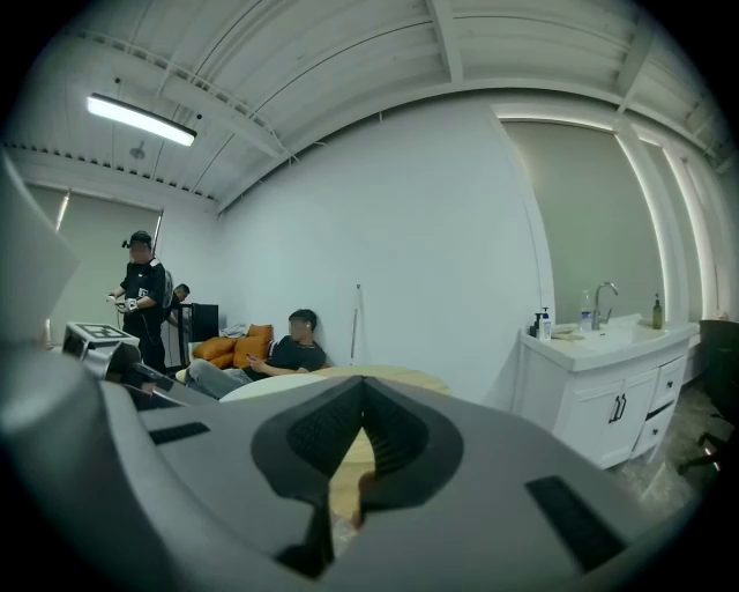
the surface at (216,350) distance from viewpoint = 128.9 cm.
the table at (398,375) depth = 65.4 cm.
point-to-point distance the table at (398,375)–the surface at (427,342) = 40.6 cm.
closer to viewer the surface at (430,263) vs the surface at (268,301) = The surface at (430,263).
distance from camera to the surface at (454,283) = 94.6 cm.
